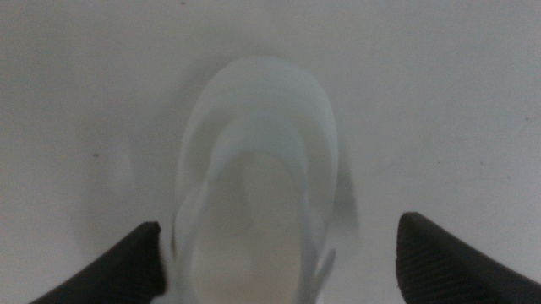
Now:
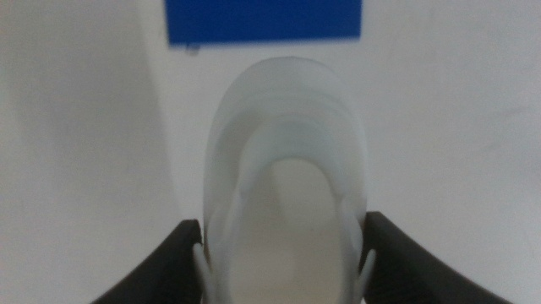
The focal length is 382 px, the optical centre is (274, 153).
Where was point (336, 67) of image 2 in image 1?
out of view
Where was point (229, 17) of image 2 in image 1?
out of view
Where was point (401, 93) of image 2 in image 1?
out of view
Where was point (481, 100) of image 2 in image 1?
out of view
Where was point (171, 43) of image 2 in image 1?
out of view
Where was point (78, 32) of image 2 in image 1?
out of view
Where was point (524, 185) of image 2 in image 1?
out of view
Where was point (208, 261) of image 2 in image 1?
moved
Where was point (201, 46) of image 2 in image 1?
out of view
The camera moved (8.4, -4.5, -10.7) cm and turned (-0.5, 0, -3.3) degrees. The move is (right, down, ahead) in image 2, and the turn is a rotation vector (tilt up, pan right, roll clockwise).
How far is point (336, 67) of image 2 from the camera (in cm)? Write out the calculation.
In image 1: out of view, so can't triangulate
Depth ≈ 21.0 cm
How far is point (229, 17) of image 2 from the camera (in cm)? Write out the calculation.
In image 1: out of view, so can't triangulate
Depth ≈ 20.7 cm
